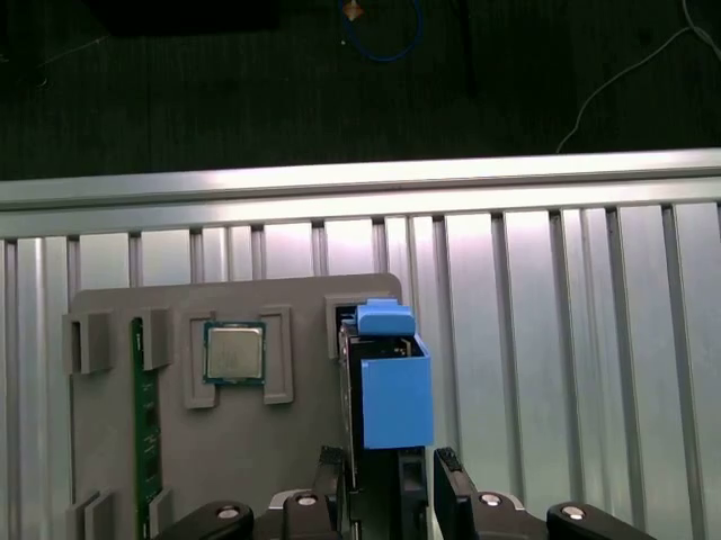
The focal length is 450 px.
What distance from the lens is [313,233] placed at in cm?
29.2

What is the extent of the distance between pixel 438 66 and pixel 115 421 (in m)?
1.117

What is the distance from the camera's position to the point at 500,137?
1.128 metres

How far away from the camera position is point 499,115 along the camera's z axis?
1132mm

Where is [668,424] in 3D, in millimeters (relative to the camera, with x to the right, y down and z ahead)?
(204, 99, 291)

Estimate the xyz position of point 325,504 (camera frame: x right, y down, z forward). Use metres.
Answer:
(-0.008, 0.054, 0.105)

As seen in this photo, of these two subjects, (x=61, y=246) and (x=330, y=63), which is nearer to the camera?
(x=61, y=246)

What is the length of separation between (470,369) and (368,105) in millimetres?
961

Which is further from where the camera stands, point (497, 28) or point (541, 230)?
point (497, 28)

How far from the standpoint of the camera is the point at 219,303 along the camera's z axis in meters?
0.274

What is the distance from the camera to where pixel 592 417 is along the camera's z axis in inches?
11.42

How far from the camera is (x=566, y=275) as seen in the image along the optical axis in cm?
29.6

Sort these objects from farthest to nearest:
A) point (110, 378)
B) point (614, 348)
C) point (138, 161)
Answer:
1. point (138, 161)
2. point (614, 348)
3. point (110, 378)

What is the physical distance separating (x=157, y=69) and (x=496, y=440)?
118.2 centimetres

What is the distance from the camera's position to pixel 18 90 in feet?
3.557

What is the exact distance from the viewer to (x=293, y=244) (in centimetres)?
28.9

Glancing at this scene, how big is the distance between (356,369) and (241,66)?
3.788ft

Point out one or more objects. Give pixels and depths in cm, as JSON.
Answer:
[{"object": "green memory stick", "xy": [144, 422], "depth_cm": 25.4}, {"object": "processor chip", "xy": [233, 352], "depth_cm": 26.3}]
